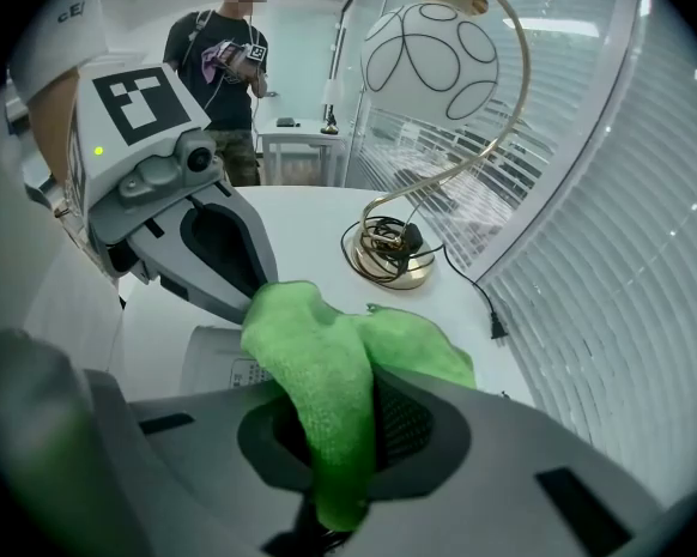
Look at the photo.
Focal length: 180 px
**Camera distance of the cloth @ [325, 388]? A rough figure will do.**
The depth is 3 inches.

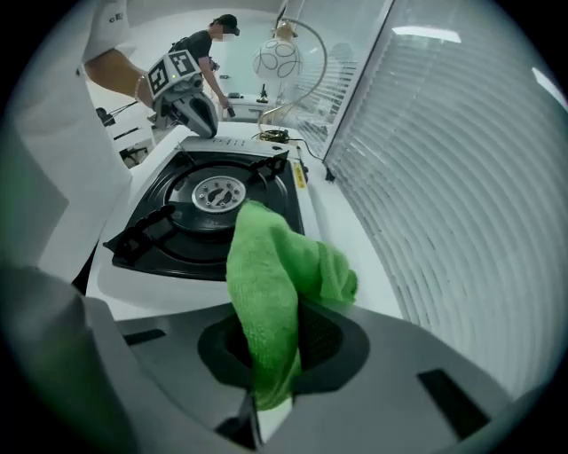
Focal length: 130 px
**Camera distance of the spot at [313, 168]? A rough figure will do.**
The depth is 16 inches.

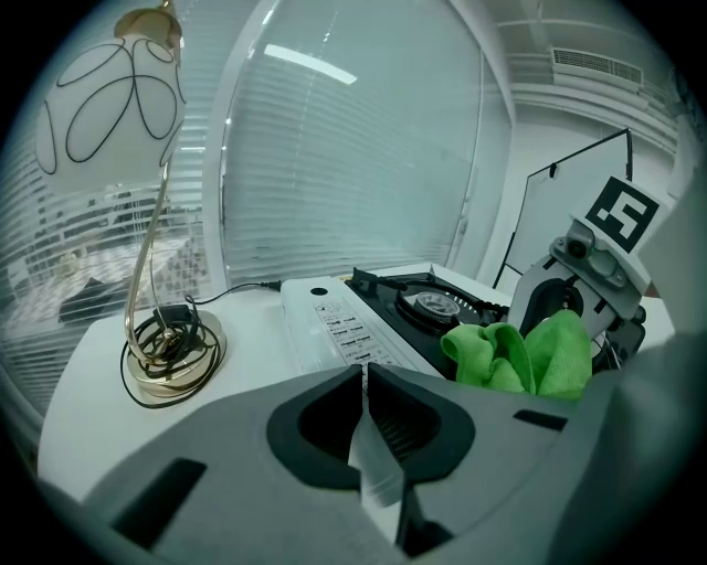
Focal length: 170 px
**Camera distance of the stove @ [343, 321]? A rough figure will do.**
The depth is 7 inches.

